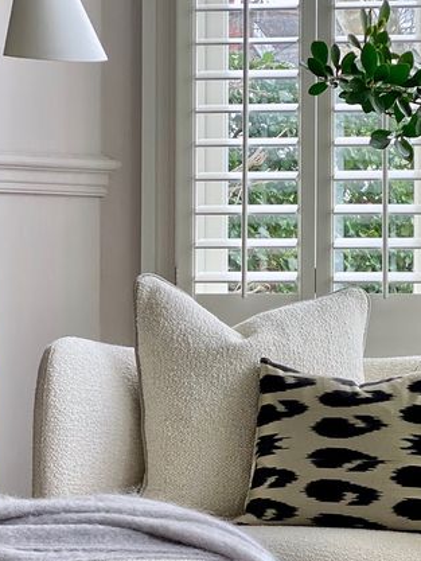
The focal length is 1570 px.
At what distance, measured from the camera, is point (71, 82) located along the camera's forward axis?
3.70 meters

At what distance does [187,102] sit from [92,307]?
53 cm

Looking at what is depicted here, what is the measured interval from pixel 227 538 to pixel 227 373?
713 millimetres

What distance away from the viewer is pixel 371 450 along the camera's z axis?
2.81 m

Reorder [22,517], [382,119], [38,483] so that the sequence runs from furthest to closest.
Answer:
1. [382,119]
2. [38,483]
3. [22,517]

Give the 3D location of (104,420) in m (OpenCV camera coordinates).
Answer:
(-0.20, 0.26, 2.95)

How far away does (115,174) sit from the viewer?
3766mm

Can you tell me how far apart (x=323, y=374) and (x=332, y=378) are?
0.35 ft

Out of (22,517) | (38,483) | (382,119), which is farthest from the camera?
(382,119)

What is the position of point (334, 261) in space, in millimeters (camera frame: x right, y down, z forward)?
(282, -43, 3572)

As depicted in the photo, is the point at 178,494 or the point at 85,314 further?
the point at 85,314

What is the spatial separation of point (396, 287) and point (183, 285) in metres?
0.50

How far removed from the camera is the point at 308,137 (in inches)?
141

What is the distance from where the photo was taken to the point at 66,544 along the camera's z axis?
2239 mm

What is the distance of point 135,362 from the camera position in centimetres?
309

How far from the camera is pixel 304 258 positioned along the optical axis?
141 inches

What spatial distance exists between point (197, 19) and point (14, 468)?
44.5 inches

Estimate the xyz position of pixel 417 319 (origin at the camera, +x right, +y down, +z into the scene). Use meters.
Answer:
(0.47, 0.09, 3.53)

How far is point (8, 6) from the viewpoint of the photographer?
3.60 meters

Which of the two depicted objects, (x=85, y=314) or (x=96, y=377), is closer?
(x=96, y=377)

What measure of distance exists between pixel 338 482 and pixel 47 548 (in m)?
0.75

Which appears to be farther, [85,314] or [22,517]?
[85,314]

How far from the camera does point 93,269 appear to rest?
3.75 meters
